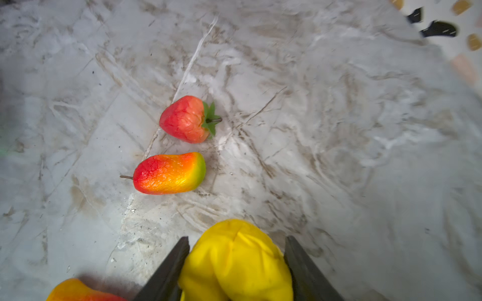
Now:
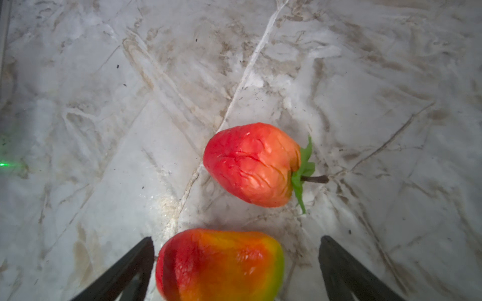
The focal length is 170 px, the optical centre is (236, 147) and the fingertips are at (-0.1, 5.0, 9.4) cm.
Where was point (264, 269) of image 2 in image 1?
[192, 162]
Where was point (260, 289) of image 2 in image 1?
[189, 171]
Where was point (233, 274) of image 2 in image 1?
[175, 167]
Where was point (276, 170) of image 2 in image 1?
[195, 115]
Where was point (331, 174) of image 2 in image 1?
[235, 126]
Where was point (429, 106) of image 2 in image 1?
[284, 88]
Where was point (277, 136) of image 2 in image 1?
[195, 99]
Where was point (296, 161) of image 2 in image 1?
[206, 111]
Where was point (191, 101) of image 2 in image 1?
[149, 92]
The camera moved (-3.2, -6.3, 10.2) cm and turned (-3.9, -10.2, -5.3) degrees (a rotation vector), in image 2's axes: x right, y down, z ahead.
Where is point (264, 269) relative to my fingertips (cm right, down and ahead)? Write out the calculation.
Match in image 1: (192, 162)
Lens distortion: small
With the camera's turn undone = (192, 162) rotated by (3.9, 10.2, 5.3) degrees = (223, 147)
Shift in y = 147 - 269 = -122 px
Pixels from centre = 147 - 147 = 0 px
Depth = (focal length * move down - pixels from centre * move ahead) / shift = (170 * (-6.3) - 0 * 10.2) / (-122) = (-1071 - 0) / (-122) = -1071 / (-122) = 8.8 cm
Right of the camera: about 1.4 cm
Down from the camera: about 5.9 cm
Offset = (right, down, depth) - fingertips = (1.4, 5.9, 8.8) - (-0.1, 5.0, 9.4) = (1.5, 0.9, -0.6) cm
Between the fingers? yes
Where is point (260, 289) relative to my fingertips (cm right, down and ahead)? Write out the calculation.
Match in image 1: (189, 171)
Lens distortion: small
With the camera's turn undone = (189, 171) rotated by (3.9, 10.2, 5.3) degrees = (219, 156)
Shift in y = 156 - 289 = -133 px
Pixels from centre = 156 - 147 = 9 px
Depth = (focal length * move down - pixels from centre * move ahead) / shift = (170 * (-6.3) - 9 * 10.2) / (-133) = (-1071 - 91.8) / (-133) = -1162.8 / (-133) = 8.7 cm
Right of the camera: about 1.2 cm
Down from the camera: about 6.8 cm
Offset = (right, down, depth) - fingertips = (1.2, 6.8, 8.7) - (-0.1, 5.0, 9.4) = (1.3, 1.8, -0.7) cm
Between the fingers? maybe
